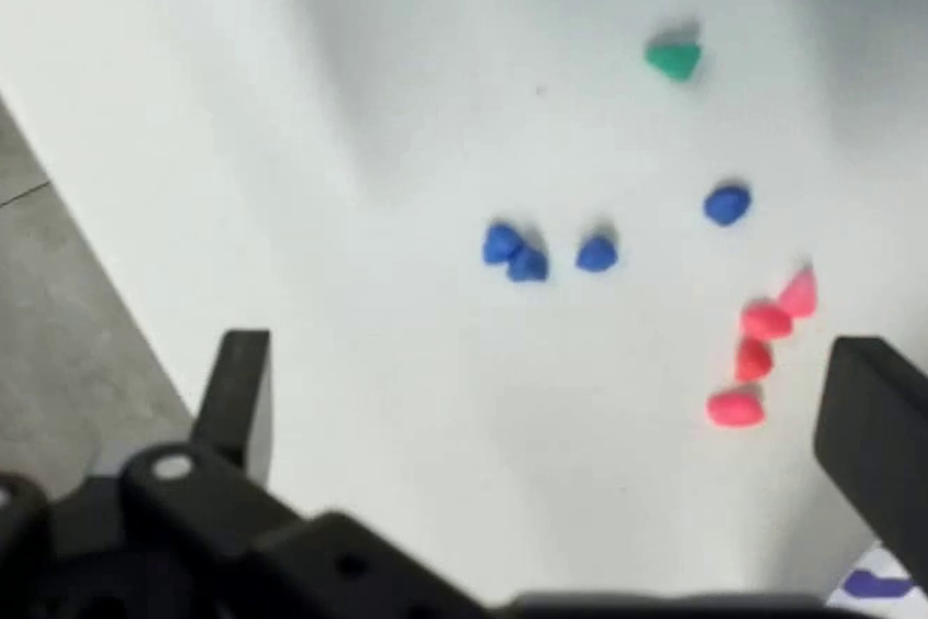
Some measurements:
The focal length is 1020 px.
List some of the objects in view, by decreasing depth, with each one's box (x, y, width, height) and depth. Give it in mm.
red pebble: [706, 389, 59, 39]; 229 mm
red pebble: [734, 339, 39, 43]; 224 mm
red pebble: [741, 301, 52, 39]; 220 mm
blue pebble: [575, 234, 44, 39]; 210 mm
blue pebble: [482, 222, 45, 43]; 210 mm
blue pebble: [507, 245, 42, 38]; 210 mm
blue pebble: [704, 184, 48, 43]; 209 mm
green pebble: [645, 43, 57, 41]; 196 mm

